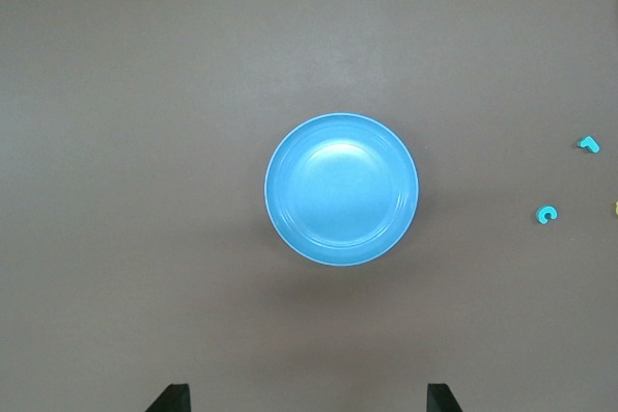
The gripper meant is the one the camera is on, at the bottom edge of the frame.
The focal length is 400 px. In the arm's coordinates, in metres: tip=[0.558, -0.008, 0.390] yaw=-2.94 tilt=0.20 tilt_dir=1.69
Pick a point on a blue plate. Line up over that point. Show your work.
Blue plate: pixel (342, 186)
Where the gripper would land: (331, 205)
Error right in the image: about 0.015 m
Error up in the image: about 0.024 m
Image right, in the arm's axes = (cos(yaw), sin(yaw)) = (cos(-2.94), sin(-2.94)) = (-0.980, -0.200)
Image up, in the arm's axes = (-sin(yaw), cos(yaw)) = (0.200, -0.980)
Move = error right * image right + error up * image up = 0.015 * (-0.980, -0.200) + 0.024 * (0.200, -0.980) = (-0.010, -0.027) m
Target = tip + move = (0.558, -0.008) + (-0.010, -0.027) = (0.548, -0.035) m
Length of the move = sqrt((-0.010)^2 + (-0.027)^2) = 0.029 m
Already lined up (within 0.02 m)? 0.029 >= 0.02, so no
